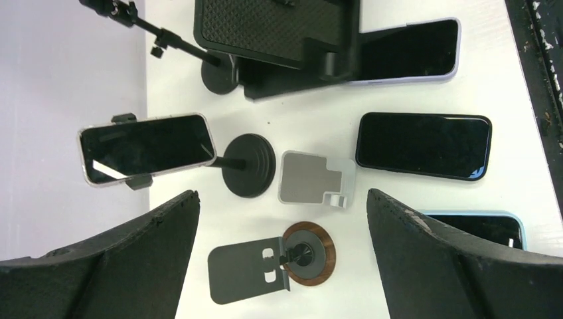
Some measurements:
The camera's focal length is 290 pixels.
Query: If this photo were flipped vertically, which side would the small black stand at pixel (139, 182) be on, right or left?
Result: Left
Query: Which half of the photo should I crop off to remove the part of the small black stand at pixel (139, 182), right or left?
Result: Left
